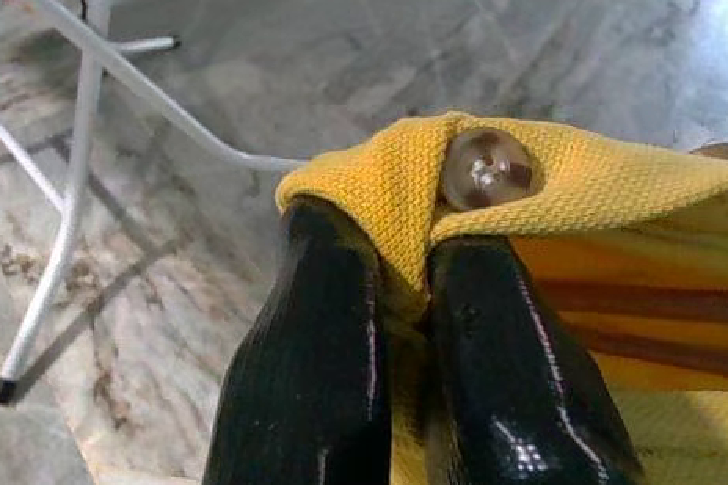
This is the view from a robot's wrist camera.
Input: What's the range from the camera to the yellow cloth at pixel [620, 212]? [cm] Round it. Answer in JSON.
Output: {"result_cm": 8}
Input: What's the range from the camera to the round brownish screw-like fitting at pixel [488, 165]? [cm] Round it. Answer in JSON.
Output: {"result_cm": 8}
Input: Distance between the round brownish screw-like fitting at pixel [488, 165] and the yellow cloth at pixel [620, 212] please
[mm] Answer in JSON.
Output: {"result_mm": 18}
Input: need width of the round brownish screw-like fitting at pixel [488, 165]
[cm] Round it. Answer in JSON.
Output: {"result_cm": 1}
